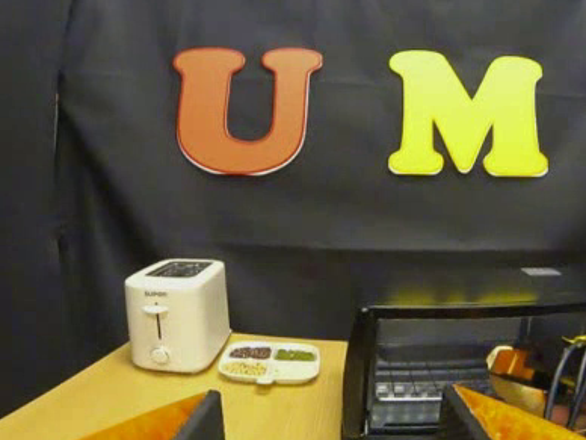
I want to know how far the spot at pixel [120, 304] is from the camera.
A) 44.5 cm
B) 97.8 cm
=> B
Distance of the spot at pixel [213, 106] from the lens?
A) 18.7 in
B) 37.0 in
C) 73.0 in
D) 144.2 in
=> B
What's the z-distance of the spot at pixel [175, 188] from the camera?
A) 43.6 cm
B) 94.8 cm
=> B
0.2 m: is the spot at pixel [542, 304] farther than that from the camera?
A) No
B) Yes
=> B
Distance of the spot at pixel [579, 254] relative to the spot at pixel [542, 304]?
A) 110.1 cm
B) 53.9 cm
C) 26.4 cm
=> B
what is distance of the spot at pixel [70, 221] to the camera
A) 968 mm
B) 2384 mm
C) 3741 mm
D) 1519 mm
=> A
